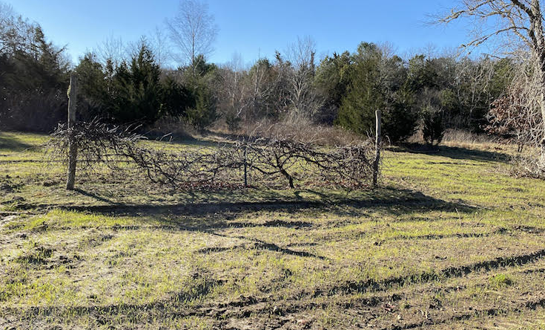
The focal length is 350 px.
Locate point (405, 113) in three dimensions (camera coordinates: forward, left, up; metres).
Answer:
(17.79, -6.87, 2.65)

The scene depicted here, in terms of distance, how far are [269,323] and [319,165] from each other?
4.96 meters

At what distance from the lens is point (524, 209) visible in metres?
6.85

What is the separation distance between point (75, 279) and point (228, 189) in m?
3.88

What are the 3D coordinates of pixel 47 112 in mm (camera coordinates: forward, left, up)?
(18316, 11862, 2756)

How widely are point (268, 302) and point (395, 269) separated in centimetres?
155

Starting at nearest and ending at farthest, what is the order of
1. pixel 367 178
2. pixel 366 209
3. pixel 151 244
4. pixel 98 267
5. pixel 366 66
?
1. pixel 98 267
2. pixel 151 244
3. pixel 366 209
4. pixel 367 178
5. pixel 366 66

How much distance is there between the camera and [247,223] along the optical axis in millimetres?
5271

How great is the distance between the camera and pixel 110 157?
7436 millimetres

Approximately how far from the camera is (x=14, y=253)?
3.80 meters

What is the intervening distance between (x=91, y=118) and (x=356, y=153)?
15.8 metres

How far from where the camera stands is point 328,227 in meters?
5.25

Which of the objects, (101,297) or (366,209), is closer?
(101,297)

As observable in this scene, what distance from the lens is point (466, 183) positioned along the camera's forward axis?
361 inches

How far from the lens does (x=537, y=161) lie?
1091 cm

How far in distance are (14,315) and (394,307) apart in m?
3.11

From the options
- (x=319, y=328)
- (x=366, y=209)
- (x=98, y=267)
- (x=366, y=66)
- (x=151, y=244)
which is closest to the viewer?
(x=319, y=328)

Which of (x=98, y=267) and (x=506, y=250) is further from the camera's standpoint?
(x=506, y=250)

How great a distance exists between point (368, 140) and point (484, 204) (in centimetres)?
264

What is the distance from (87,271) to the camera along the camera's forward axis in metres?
3.50

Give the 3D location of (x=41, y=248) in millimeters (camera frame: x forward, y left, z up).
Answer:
(3968, 2625, -946)

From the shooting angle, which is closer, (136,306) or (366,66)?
(136,306)

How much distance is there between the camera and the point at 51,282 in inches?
128
